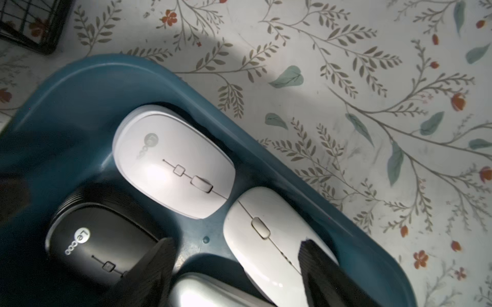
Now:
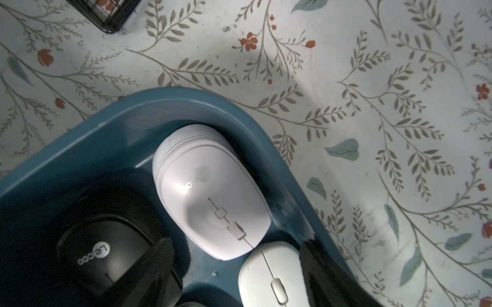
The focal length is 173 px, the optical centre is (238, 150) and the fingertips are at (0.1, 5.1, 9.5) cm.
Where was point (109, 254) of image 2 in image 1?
[91, 237]
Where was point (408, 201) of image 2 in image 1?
[367, 103]
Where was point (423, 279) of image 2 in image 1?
[412, 171]
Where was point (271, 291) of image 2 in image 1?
[253, 230]
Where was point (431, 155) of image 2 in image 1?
[373, 54]
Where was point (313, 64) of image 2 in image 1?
[232, 15]
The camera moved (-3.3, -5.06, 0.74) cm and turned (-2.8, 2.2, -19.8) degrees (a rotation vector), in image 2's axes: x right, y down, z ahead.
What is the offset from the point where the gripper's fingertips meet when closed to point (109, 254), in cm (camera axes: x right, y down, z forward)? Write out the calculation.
Match in image 1: (91, 237)
Lens distortion: small
With the camera's turn undone = (91, 237) rotated by (2.8, -2.2, 19.8) degrees = (62, 173)
Shift in y = 173 − 254 = -81 px
Pixels from centre = 173 − 150 = 23 px
Depth = (focal length × move down − pixels from centre × move ahead) / shift = (173 × (-5.06) − 23 × 0.74) / (-81) = (-875.38 − 17.02) / (-81) = -892.4 / (-81) = 11.0 cm
Right of the camera ≈ -8.2 cm
Down from the camera ≈ 6.2 cm
From the fingertips = (right, down, depth) − fingertips = (-8.2, 6.2, 11.0) − (0.1, 5.1, 9.5) = (-8.3, 1.1, 1.5) cm
Would the fingertips close on that exact spot? no
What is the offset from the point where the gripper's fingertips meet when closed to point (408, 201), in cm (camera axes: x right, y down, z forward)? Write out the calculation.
Match in image 1: (367, 103)
Lens distortion: small, but non-square pixels can throw off triangulation
Depth by eye ≈ 15.9 cm
Right of the camera ≈ 15.8 cm
Down from the camera ≈ 4.4 cm
From the fingertips = (right, down, depth) − fingertips = (15.8, 4.4, 15.9) − (0.1, 5.1, 9.5) = (15.7, -0.7, 6.4) cm
Would the fingertips close on that exact spot? no
